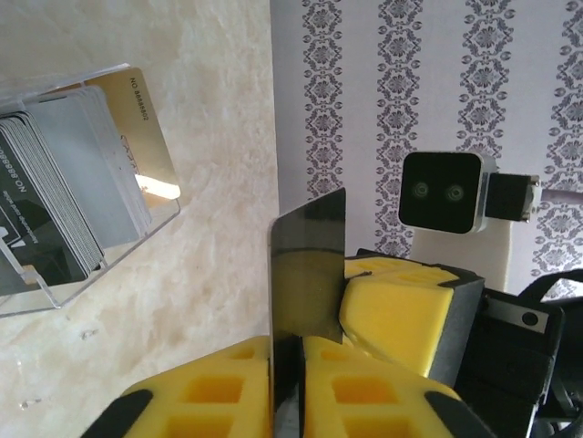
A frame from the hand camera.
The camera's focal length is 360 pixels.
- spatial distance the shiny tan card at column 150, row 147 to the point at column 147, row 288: 150 mm
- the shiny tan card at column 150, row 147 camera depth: 227 mm
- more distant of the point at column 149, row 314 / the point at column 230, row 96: the point at column 230, row 96
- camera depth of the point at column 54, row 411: 239 mm
